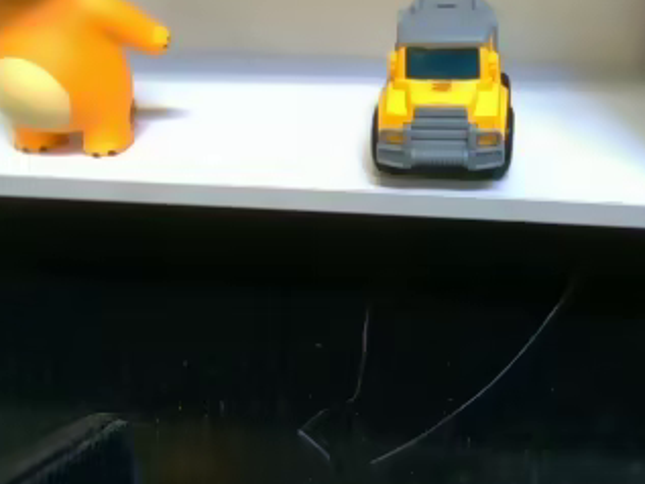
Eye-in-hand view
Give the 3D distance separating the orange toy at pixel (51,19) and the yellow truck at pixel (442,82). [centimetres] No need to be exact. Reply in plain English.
Roughly 19 cm.

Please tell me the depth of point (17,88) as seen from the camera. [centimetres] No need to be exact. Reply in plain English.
Close to 33 cm.

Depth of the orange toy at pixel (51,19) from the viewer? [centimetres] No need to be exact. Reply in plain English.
About 33 cm from the camera.

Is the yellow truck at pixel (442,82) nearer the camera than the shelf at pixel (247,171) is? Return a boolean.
true

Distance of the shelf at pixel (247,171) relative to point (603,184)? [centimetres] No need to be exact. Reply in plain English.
It's about 17 cm.

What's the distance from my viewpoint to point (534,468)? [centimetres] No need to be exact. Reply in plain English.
Around 27 cm.

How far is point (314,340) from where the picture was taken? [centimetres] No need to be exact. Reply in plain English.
Maybe 35 cm.

